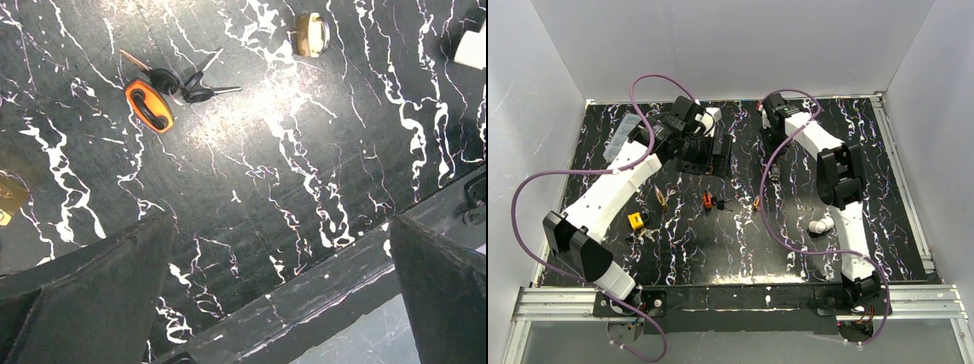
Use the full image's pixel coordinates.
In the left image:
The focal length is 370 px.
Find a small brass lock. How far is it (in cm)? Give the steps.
Position in the image: (310, 35)
Edges: (313, 13), (313, 56)
Apparent size = 56 − 13 = 43 px
True size ≈ 3.6 cm
Distance = focal length × true size / apparent size = 370 × 3.6 / 43 = 31.0 cm
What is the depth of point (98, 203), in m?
0.34
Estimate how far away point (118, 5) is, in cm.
29.1
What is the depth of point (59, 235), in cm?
33.4
